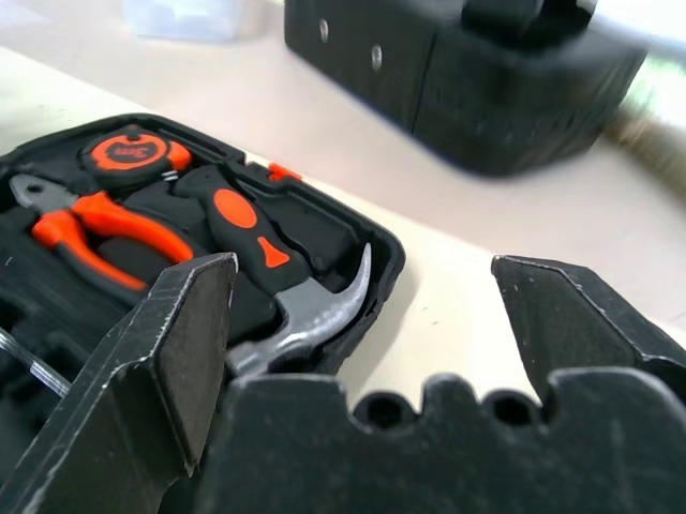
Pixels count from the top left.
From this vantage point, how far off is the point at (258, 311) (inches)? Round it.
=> 8 in.
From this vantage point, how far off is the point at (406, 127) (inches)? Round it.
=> 15 in.
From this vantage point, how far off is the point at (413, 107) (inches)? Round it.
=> 13 in.
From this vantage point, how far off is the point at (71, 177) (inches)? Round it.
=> 10 in.
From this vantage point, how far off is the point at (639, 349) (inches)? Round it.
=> 2 in.
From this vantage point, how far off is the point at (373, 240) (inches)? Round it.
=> 10 in.
